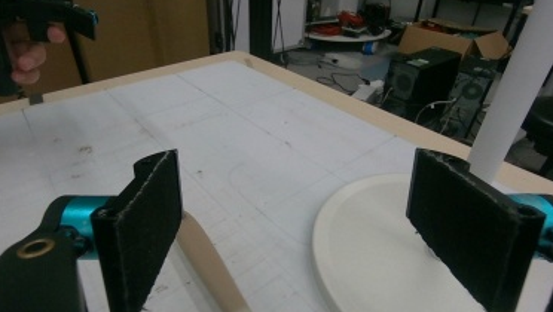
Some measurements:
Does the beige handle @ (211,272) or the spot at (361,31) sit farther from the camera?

I'd go with the spot at (361,31).

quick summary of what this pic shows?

Black gripper jaws with teal parts over a white work surface with a round white disc and a beige rod-like object, with a cluttered workshop floor behind and a hand holding a black device at upper left.

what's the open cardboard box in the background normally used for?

It's normally used for storing or shipping things.

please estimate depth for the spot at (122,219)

65 millimeters, roughly.

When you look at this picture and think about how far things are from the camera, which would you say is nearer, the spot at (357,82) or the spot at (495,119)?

Closer: the spot at (495,119)

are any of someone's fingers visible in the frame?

Yes, some fingers are visible at the upper left.

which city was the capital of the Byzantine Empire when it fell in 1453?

It was Constantinople.

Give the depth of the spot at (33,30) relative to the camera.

Looks like 316 millimeters.

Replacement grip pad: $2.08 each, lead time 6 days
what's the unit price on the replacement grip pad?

It's $2.08 each.

